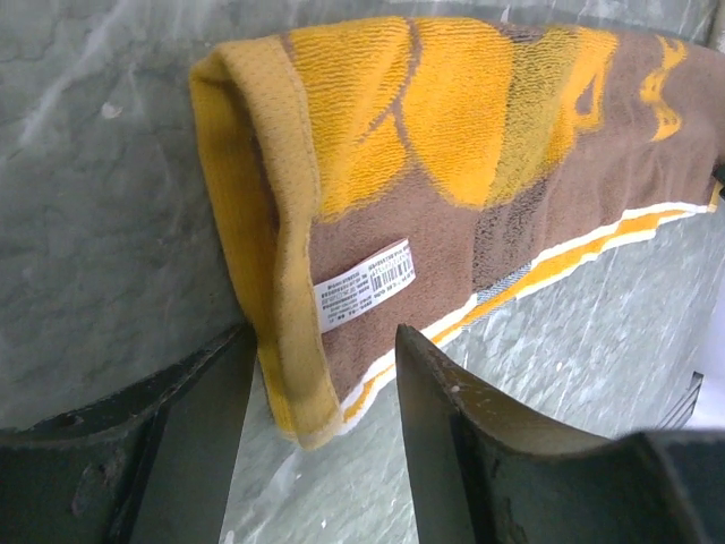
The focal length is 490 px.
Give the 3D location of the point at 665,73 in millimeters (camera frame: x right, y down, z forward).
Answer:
(179, -117, 295)

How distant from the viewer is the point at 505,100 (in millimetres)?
190

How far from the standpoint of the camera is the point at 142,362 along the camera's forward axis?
0.130m

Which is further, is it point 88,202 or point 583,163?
point 583,163

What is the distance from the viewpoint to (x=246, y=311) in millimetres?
146

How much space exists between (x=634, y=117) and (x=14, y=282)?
301 mm

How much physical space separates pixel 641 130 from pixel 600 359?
197mm

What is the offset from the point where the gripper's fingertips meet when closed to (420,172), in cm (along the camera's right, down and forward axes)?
(3.3, -5.3, 2.3)

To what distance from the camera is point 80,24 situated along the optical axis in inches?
3.93

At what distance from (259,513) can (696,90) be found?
1.208 feet

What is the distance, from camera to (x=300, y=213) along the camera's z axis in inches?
5.15

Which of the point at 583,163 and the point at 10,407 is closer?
the point at 10,407

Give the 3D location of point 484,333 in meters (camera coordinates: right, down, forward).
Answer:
(0.063, 0.032, 0.257)

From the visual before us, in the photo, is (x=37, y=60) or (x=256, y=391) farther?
(x=256, y=391)

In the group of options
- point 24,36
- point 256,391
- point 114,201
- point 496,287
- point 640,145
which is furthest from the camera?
point 640,145

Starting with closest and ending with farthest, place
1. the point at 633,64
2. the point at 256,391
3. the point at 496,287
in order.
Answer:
the point at 256,391 → the point at 496,287 → the point at 633,64

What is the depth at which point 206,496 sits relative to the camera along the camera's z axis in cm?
9.3

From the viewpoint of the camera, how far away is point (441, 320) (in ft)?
0.677

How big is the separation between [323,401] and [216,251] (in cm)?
6.0

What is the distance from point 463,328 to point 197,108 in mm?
162

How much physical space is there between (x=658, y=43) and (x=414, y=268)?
0.213m

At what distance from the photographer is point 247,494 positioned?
172mm

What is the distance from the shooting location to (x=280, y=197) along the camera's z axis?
0.126m

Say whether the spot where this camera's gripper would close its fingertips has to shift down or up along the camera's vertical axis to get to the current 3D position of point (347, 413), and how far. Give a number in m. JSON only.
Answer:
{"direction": "down", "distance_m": 0.031}

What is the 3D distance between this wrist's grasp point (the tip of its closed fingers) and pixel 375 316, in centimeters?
2.8

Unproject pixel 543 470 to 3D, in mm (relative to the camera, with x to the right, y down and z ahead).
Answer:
(15, 17, 42)

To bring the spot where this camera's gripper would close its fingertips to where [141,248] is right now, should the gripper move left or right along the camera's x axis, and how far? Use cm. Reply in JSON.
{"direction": "left", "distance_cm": 4.4}
